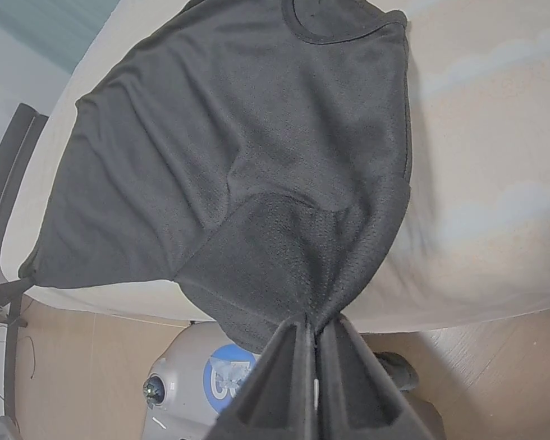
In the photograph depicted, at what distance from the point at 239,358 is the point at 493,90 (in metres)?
0.380

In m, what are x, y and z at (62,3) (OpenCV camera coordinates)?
(-1.647, -1.487, 1.515)

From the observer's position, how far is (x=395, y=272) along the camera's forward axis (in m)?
0.141

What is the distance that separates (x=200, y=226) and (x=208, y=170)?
41mm

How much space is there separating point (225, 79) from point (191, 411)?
0.430 meters

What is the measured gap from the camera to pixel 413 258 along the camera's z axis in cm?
13.3

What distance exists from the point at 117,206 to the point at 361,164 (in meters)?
0.257

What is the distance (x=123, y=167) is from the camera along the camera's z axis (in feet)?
0.987

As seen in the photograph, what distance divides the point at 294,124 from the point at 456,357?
49.2 centimetres

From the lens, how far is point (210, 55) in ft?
0.858

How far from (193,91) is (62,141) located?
1.790 feet

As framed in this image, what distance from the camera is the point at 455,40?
130 millimetres

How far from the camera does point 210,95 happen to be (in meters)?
0.238

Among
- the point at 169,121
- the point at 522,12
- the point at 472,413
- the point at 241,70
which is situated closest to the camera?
the point at 522,12

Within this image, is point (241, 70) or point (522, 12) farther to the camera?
point (241, 70)

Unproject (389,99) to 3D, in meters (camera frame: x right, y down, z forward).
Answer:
(0.060, -0.062, 0.137)

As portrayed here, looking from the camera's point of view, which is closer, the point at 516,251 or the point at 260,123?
the point at 516,251

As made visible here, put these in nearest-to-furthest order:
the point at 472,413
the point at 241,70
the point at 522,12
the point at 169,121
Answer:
the point at 522,12 → the point at 241,70 → the point at 169,121 → the point at 472,413

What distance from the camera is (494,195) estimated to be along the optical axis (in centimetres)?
10.9

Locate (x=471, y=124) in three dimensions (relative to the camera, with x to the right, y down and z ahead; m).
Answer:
(0.096, -0.044, 0.118)

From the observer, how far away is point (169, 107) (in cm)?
27.5

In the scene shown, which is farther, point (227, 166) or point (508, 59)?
point (227, 166)

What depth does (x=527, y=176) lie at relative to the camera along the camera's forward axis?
10.0 cm
